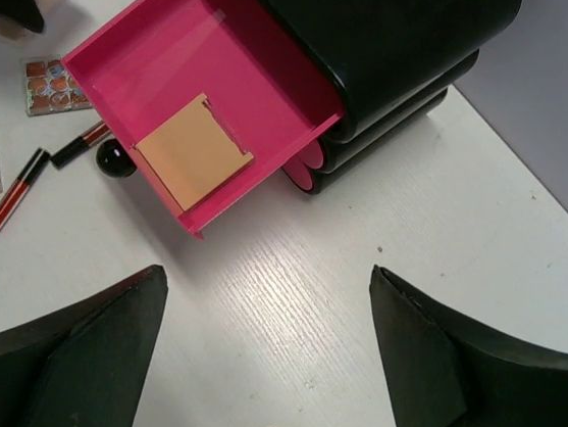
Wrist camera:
Compare the depth of pixel (161, 93) and pixel (45, 387); which is closer to the camera?
Answer:
Pixel (45, 387).
Tell me: pixel (513, 150) or pixel (481, 337), which is nearer the camera?
Answer:
Pixel (481, 337).
Depth-wise, which is further back, pixel (72, 321) or pixel (267, 51)?
Answer:
Pixel (267, 51).
distance camera pixel (488, 219)
Report lengths in cm. A rough figure will do.
Answer:
46cm.
Pixel (45, 387) is how far from pixel (481, 337)? Report lengths in cm. A rough figure will do.
Answer:
9cm.
